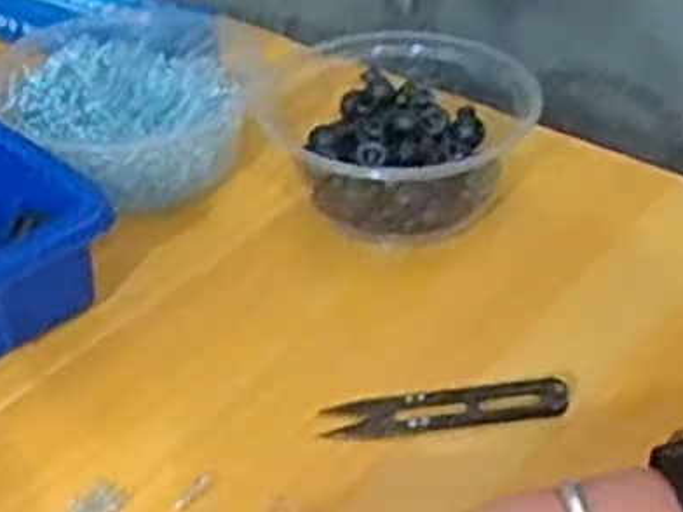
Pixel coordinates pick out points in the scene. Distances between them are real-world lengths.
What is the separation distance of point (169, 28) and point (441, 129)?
0.18m

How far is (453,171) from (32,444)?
22.5 centimetres

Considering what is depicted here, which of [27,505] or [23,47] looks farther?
[23,47]

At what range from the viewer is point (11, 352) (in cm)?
57.1

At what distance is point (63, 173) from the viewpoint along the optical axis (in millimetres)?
591

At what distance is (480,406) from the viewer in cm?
53.2

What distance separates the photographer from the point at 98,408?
0.55m

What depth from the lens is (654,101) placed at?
1.10 metres

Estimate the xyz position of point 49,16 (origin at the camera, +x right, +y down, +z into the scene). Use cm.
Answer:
(-18.0, -14.7, 80.3)

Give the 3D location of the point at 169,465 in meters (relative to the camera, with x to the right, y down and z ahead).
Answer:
(-0.071, 0.087, 0.522)

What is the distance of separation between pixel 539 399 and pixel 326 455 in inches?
3.67

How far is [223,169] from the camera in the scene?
2.202 feet

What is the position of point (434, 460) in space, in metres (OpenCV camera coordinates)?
(0.038, 0.084, 0.517)

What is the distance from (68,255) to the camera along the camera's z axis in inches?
22.29

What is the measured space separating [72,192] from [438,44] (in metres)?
0.21

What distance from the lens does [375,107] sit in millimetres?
667

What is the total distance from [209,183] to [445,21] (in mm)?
538

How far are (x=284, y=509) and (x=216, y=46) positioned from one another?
33.3 centimetres

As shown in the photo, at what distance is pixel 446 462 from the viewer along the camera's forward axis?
516mm
